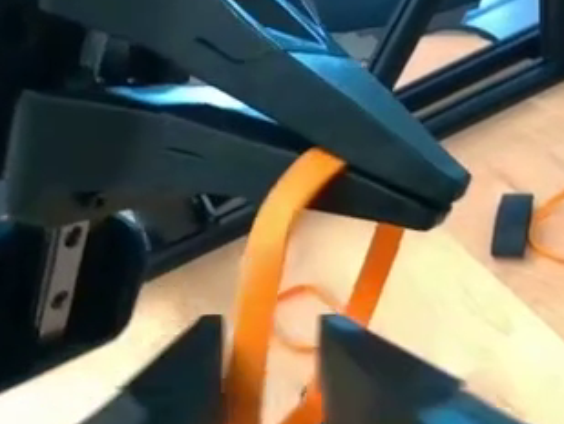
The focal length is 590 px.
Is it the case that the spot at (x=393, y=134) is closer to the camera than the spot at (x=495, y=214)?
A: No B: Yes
B: Yes
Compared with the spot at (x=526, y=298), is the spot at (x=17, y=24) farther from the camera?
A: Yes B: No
B: No
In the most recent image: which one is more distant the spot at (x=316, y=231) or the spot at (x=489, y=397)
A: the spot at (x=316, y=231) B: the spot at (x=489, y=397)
A: the spot at (x=316, y=231)
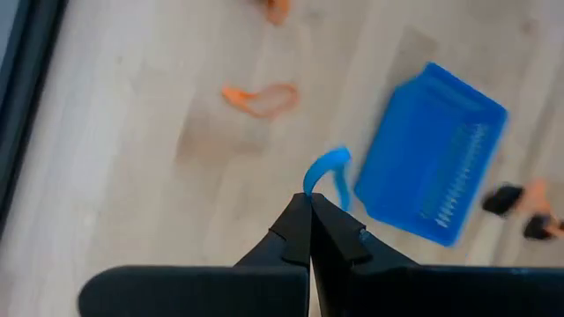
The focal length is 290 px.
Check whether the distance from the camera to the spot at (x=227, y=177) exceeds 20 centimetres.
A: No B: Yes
B: Yes
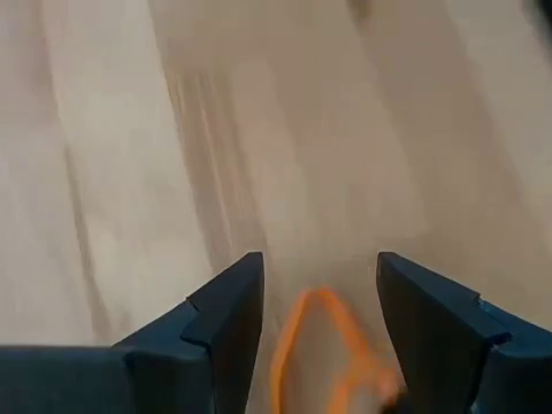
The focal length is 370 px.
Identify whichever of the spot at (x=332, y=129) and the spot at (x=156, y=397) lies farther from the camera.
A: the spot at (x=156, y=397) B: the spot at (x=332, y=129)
B: the spot at (x=332, y=129)
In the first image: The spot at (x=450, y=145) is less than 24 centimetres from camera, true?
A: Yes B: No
B: No
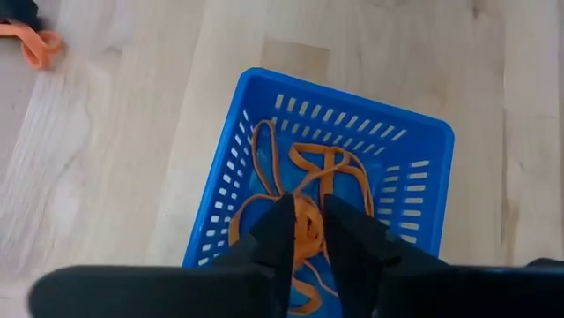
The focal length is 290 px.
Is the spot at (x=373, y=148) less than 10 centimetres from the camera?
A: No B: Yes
A: No
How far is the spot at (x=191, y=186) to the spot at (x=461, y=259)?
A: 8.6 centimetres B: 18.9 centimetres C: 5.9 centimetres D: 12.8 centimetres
B: 18.9 centimetres
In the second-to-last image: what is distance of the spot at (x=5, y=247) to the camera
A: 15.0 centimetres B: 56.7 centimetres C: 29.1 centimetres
A: 15.0 centimetres
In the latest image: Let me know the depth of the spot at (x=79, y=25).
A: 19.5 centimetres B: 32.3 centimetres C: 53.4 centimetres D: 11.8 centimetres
A: 19.5 centimetres
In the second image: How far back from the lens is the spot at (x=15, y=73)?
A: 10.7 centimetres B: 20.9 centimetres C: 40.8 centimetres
B: 20.9 centimetres
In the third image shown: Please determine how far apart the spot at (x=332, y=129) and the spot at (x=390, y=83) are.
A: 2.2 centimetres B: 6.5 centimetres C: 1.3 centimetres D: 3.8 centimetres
D: 3.8 centimetres
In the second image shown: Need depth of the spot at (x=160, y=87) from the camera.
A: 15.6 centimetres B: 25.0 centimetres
B: 25.0 centimetres
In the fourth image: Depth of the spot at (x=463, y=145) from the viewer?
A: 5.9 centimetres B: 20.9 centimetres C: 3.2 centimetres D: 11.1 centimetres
B: 20.9 centimetres
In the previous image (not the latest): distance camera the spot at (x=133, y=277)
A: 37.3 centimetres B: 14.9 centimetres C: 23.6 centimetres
B: 14.9 centimetres
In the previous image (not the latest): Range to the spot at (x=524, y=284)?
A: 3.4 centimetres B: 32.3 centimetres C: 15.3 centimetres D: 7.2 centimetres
C: 15.3 centimetres
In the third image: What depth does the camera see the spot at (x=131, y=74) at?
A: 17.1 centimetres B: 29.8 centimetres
A: 17.1 centimetres
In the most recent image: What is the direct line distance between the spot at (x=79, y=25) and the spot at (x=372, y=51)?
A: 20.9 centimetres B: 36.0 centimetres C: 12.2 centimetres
A: 20.9 centimetres
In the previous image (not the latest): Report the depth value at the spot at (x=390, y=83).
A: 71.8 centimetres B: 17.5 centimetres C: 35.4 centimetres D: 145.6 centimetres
B: 17.5 centimetres
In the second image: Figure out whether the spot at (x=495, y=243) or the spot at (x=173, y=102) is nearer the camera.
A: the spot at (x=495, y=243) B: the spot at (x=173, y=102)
B: the spot at (x=173, y=102)
